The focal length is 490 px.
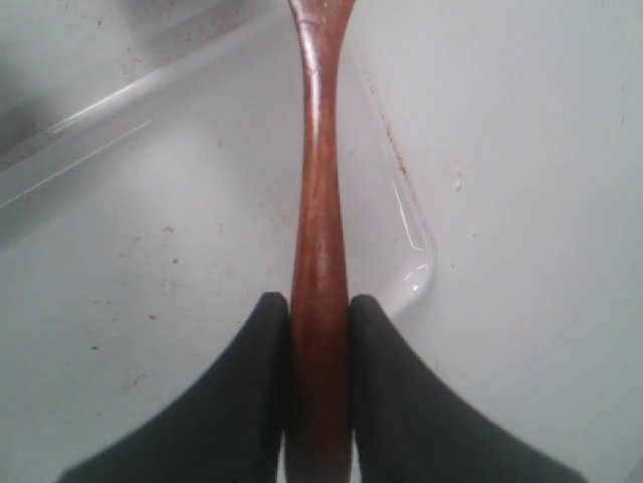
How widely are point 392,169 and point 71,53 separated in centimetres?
18.5

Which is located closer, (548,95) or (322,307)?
(322,307)

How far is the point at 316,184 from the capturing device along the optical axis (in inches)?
4.50

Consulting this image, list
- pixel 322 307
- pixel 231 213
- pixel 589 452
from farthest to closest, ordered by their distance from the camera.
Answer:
pixel 589 452 → pixel 231 213 → pixel 322 307

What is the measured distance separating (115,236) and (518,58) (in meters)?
0.293

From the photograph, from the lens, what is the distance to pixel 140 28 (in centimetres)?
22.7

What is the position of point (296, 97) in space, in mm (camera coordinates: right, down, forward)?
(-13, -67, 271)

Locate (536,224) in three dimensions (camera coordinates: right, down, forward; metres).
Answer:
(0.171, 0.004, 0.394)

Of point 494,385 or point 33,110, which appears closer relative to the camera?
point 33,110

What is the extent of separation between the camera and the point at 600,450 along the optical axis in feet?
1.658

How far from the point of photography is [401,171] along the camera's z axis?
317 mm

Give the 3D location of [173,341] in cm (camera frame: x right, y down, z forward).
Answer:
(-7.6, 6.3, 25.7)

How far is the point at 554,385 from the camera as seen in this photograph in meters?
0.444

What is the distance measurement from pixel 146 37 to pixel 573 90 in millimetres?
322

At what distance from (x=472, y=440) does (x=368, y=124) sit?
247 mm

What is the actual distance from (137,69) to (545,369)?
398 mm

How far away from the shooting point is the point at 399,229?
32.3 centimetres

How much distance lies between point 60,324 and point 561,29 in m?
0.381

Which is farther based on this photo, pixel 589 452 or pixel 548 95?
pixel 589 452

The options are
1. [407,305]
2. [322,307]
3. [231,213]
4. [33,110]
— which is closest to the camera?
[322,307]

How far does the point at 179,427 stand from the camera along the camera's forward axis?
7.0 cm

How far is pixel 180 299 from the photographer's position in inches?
10.03

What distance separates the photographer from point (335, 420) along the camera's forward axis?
10.6 cm
